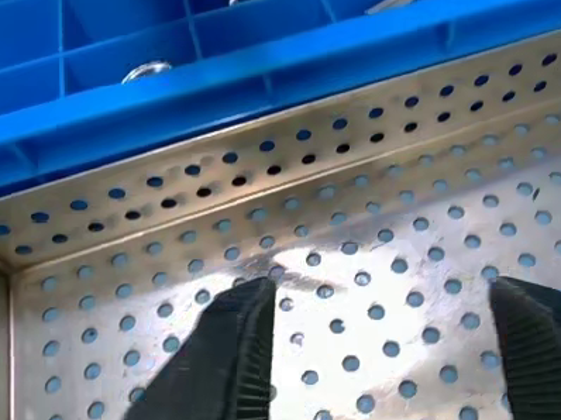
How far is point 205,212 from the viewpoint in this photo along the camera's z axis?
24.2 cm

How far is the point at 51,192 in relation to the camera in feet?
0.695

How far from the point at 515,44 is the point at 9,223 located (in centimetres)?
20.7

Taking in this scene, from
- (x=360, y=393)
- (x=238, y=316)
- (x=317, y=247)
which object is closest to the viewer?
(x=238, y=316)

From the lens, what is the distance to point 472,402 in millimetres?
176

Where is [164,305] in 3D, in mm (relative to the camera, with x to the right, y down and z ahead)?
(-45, 38, 220)

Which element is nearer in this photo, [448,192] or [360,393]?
[360,393]

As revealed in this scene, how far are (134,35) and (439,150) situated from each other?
0.471 feet

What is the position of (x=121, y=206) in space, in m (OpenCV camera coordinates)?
(-0.063, -0.001, 0.227)

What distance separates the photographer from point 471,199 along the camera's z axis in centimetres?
22.6

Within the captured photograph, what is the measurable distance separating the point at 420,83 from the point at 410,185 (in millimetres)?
42

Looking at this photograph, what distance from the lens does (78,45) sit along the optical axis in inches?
11.07

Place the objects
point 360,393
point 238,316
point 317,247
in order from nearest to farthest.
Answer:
point 238,316
point 360,393
point 317,247

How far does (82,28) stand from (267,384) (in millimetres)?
254

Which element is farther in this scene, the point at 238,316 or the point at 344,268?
the point at 344,268

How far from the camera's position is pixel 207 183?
0.756 feet

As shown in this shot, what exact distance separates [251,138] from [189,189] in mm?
35

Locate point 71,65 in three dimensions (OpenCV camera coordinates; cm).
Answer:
(-9.3, -6.4, 25.8)

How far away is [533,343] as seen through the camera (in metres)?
0.080

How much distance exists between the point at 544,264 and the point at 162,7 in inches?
8.43

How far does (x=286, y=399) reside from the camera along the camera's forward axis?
187mm

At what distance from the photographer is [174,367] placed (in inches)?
2.83
